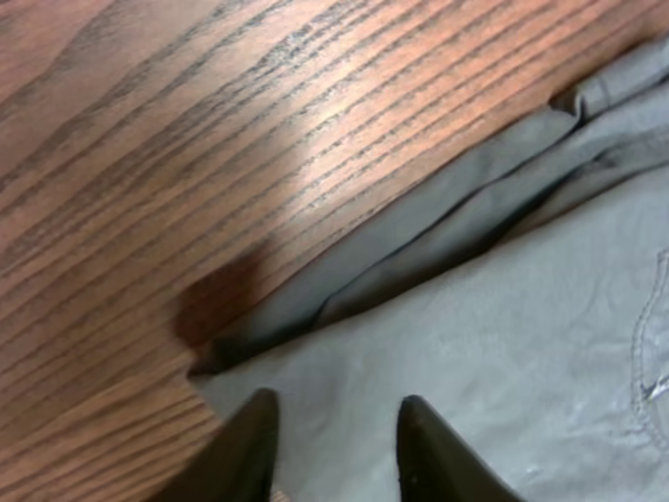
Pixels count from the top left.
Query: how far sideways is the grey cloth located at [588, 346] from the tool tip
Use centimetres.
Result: right: 11.5 centimetres
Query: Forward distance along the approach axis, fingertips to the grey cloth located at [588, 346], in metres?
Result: 0.097 metres
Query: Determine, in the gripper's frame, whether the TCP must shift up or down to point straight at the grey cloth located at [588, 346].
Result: down
